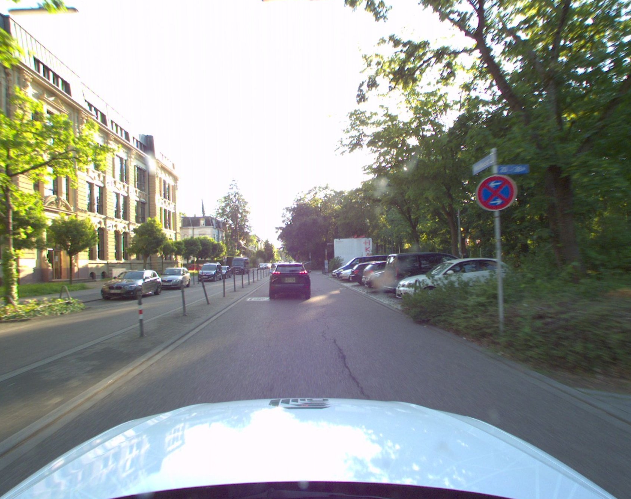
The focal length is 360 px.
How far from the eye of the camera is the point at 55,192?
101 ft

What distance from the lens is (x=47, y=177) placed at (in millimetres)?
14101

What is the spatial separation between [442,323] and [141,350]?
629 cm

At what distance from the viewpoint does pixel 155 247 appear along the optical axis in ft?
116

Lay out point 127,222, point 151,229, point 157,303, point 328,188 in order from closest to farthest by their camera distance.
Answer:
1. point 157,303
2. point 151,229
3. point 127,222
4. point 328,188

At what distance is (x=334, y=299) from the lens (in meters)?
15.1

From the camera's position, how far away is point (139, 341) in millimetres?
6906

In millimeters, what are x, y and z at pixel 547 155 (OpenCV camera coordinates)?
(5033, -2019, 8373)

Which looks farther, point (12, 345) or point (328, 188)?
point (328, 188)

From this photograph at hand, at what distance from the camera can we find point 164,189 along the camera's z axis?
184 feet

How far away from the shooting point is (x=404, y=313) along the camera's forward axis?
10.7 metres

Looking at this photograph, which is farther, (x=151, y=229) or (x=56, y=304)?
(x=151, y=229)

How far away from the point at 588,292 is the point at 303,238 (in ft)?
197

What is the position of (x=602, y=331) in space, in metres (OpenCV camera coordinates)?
(3.71, 1.06, 4.95)

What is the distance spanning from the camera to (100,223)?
37.9 m

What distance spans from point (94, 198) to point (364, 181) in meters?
30.4

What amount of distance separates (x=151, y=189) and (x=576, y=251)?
171 feet

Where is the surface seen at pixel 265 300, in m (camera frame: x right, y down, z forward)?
(-2.11, 2.05, 14.82)

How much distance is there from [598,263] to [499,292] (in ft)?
13.7

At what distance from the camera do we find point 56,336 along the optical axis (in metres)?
8.02

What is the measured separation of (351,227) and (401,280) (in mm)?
37954

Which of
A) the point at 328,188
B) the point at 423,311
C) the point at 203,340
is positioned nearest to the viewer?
the point at 203,340

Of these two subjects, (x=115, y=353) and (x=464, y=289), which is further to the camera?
(x=464, y=289)
